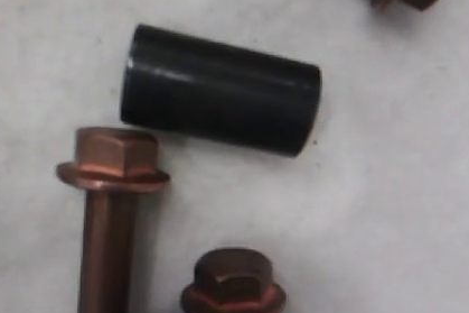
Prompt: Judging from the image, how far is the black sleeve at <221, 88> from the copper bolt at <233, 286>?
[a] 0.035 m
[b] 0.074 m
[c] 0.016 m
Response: a

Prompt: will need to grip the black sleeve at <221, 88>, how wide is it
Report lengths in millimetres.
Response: 16 mm

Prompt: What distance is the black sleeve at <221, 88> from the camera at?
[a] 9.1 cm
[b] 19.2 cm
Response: a

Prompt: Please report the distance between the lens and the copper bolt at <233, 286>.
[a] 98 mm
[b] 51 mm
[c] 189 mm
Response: a

